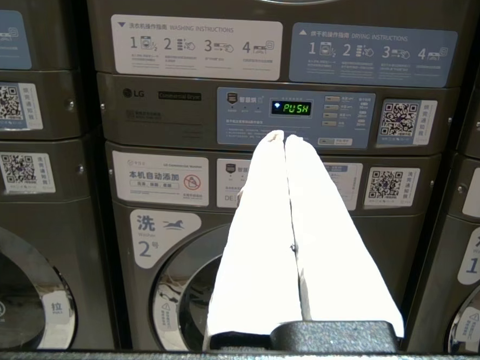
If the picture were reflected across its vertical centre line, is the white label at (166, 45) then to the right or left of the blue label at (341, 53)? right
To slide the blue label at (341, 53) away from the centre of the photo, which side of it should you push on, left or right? left
